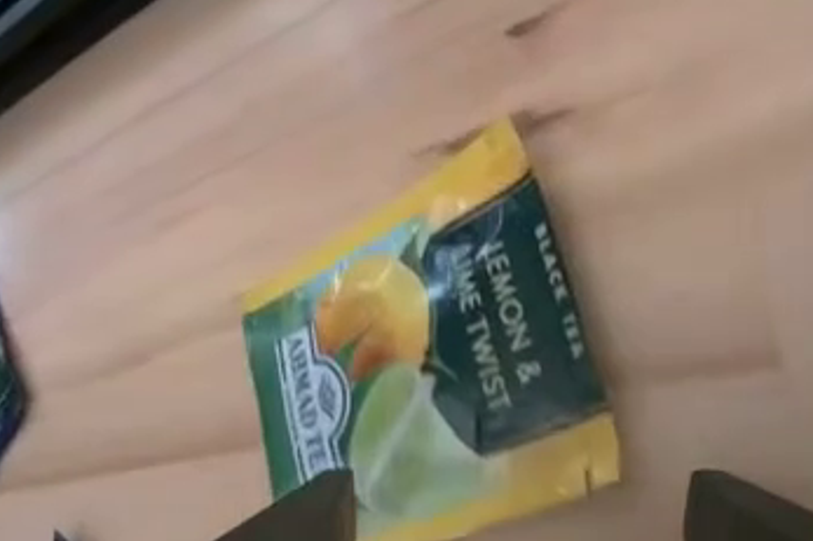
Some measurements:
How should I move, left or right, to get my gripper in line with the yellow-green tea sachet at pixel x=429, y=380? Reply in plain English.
Relative to the end effector, the yellow-green tea sachet at pixel x=429, y=380 falls on the left.
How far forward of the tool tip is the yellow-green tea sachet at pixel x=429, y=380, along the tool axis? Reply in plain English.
The fingertips would come level with the yellow-green tea sachet at pixel x=429, y=380 after a forward move of 3.4 centimeters.
